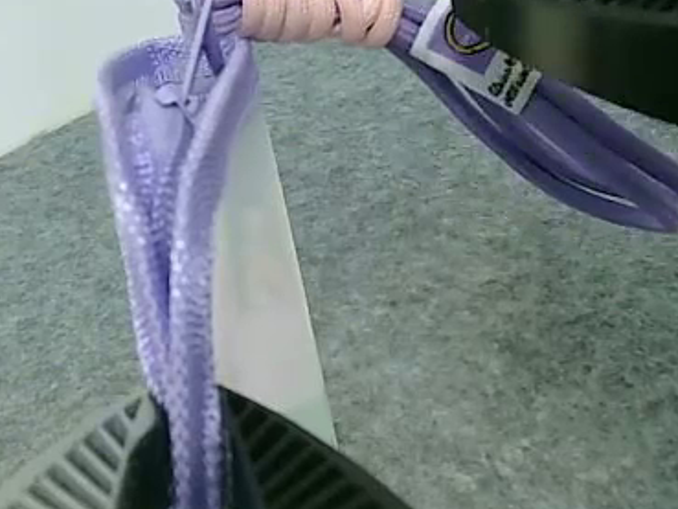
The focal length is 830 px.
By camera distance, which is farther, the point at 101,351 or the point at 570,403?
the point at 101,351

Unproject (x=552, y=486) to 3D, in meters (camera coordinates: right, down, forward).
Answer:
(0.081, 0.089, 0.330)

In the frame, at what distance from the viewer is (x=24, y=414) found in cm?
37.0

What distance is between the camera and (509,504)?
32.5cm

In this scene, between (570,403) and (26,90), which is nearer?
(570,403)

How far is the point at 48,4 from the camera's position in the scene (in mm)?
525

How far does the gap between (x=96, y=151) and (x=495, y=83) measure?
0.396 meters

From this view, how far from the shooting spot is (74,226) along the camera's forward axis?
1.571 feet

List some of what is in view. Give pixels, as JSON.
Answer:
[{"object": "zipper band", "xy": [180, 287]}]

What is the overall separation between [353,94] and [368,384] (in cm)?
25.5

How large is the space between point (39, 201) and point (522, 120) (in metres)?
0.376

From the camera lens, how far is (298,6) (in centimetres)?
17.6

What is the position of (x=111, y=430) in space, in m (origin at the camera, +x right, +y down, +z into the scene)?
(-0.033, 0.026, 0.117)

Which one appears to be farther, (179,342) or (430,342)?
(430,342)

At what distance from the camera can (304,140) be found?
52.9 centimetres

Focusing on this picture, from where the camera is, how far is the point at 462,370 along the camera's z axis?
1.239 ft

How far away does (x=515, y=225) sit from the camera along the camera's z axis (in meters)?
0.452

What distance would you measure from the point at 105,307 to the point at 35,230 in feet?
0.301
